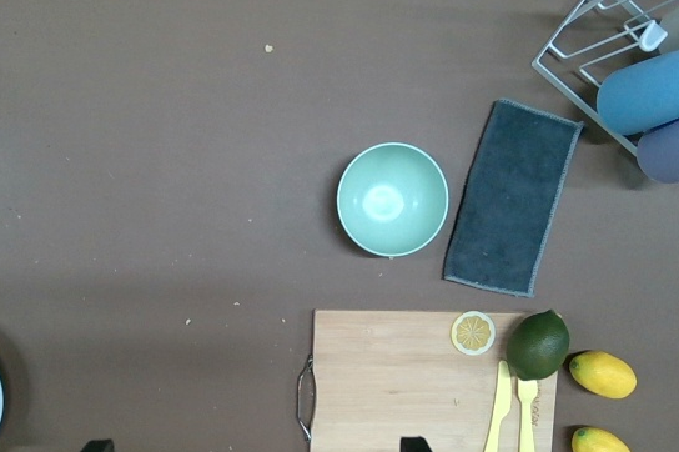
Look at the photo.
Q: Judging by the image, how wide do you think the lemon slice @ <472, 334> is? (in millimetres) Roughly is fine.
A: 58
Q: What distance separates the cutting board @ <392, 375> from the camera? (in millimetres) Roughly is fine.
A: 629
